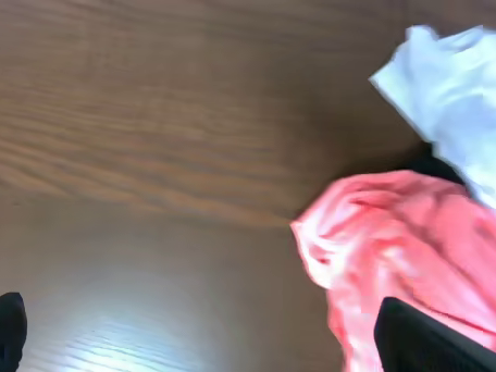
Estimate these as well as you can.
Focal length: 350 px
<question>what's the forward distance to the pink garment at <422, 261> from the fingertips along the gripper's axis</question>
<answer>About 14.5 centimetres</answer>
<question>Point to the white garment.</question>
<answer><482, 103></answer>
